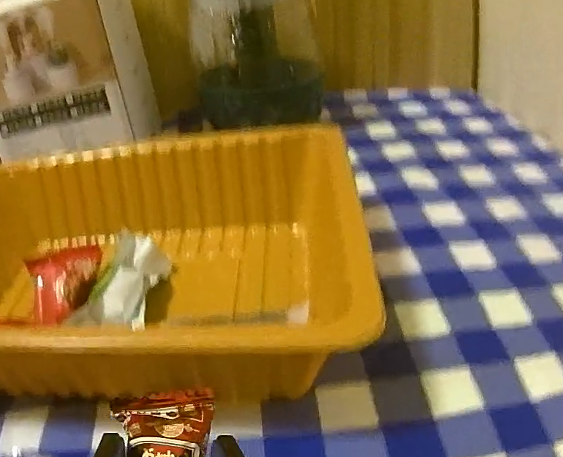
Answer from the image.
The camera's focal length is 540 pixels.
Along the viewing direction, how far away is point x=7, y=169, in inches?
15.3
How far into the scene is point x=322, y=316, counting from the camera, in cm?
27.5
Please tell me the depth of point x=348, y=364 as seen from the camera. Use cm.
27.8
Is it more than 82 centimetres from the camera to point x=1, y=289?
no
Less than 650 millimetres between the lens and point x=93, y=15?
yes
